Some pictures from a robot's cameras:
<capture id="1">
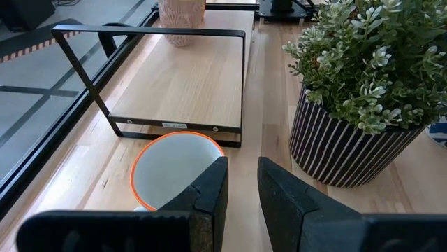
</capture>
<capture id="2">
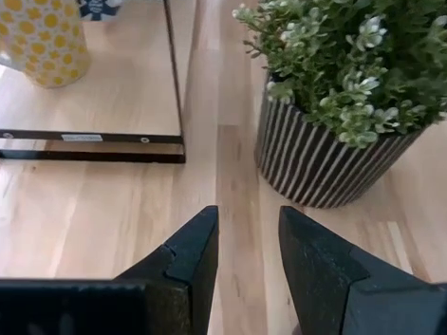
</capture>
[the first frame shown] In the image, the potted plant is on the right.
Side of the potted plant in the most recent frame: right.
